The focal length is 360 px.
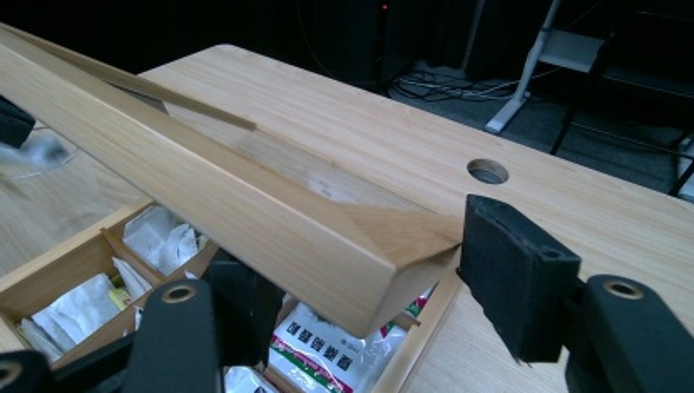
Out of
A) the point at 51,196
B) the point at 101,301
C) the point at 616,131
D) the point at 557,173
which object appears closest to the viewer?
the point at 101,301

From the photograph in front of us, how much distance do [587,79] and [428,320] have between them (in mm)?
1494

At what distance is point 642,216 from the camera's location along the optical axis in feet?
1.304

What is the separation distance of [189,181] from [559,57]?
2.013 meters

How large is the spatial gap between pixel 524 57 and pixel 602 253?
6.957ft

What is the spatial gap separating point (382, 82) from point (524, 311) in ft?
6.665

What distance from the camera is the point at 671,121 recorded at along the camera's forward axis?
1876 millimetres

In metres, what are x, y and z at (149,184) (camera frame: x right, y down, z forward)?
(-0.044, -0.003, 0.081)

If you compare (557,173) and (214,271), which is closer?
(214,271)

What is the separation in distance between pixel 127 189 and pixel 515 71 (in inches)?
90.45

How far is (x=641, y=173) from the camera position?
5.182 feet

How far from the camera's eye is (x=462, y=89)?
82.41 inches

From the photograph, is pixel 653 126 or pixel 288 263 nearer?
pixel 288 263

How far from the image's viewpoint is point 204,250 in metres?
0.240

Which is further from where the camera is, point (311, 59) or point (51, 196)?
point (311, 59)

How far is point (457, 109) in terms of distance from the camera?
6.317 feet

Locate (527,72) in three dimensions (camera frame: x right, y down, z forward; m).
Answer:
(0.873, -0.599, 1.754)

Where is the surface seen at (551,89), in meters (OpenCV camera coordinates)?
(1.164, -0.611, 2.069)

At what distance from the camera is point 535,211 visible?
39.3 centimetres

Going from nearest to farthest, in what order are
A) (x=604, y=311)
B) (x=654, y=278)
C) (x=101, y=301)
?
1. (x=604, y=311)
2. (x=101, y=301)
3. (x=654, y=278)

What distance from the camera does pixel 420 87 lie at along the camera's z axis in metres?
2.086

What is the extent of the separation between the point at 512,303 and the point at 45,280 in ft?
0.897

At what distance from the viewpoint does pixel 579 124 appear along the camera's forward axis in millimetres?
1866
